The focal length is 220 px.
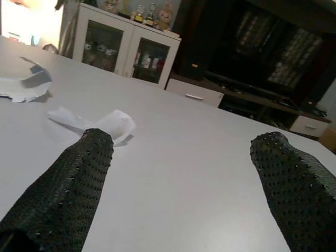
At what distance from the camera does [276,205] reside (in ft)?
0.262

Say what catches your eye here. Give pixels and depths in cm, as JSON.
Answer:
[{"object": "tissue", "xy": [105, 123], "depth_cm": 39.6}]

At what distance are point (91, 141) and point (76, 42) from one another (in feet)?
4.535

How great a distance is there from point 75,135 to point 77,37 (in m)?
1.093

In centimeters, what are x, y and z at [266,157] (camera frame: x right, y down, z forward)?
(4.0, 1.3, 8.5)

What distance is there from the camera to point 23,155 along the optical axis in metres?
0.295

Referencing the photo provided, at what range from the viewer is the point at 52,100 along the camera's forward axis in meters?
0.461

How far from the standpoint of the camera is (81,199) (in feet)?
0.218

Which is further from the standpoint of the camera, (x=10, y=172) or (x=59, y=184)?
(x=10, y=172)

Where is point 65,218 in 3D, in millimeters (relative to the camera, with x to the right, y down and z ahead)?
(-32, 29, 67)

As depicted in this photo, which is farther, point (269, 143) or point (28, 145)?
point (28, 145)

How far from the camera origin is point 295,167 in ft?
0.243

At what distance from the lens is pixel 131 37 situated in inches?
51.69

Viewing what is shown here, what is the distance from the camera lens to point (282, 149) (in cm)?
8.2

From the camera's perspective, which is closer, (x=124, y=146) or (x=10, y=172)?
(x=10, y=172)

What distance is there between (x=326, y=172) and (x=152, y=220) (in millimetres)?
231

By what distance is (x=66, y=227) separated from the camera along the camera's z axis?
2.68 inches
